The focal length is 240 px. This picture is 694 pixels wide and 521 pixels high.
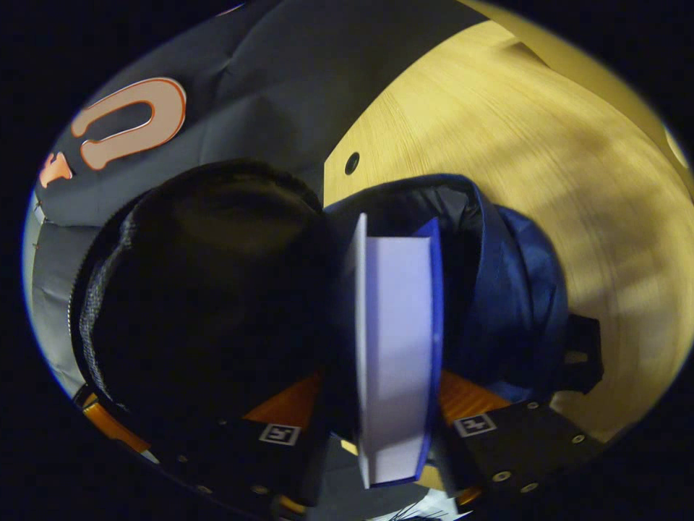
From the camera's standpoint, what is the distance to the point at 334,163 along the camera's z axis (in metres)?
0.575

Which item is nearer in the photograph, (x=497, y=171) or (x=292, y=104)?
(x=497, y=171)

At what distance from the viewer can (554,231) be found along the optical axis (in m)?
0.140

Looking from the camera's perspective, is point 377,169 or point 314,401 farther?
point 377,169

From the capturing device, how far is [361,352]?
0.083m

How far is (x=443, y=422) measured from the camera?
0.202 ft

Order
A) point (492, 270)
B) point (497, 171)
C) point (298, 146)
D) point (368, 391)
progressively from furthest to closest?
point (298, 146), point (497, 171), point (492, 270), point (368, 391)

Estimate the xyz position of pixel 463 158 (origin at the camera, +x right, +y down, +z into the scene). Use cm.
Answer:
(13.9, -14.2, 23.1)

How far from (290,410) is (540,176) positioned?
27.2cm

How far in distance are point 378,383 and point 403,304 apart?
0.039 meters

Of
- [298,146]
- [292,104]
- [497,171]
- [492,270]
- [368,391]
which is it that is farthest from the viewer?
[298,146]

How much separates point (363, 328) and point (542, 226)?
0.631ft

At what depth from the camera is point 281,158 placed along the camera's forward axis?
0.551 meters

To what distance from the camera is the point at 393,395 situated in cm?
8.0

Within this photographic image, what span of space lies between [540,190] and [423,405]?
219 millimetres

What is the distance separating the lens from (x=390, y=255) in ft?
0.307

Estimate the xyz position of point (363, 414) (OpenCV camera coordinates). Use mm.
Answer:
(6, 73, 77)

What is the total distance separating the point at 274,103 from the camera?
36.8 centimetres

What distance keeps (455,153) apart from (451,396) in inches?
11.48

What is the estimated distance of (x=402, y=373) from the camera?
83 mm

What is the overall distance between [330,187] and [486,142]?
443 mm

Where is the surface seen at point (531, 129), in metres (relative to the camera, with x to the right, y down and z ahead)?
(0.188, -0.159, 0.143)

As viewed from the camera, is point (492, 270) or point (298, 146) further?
point (298, 146)
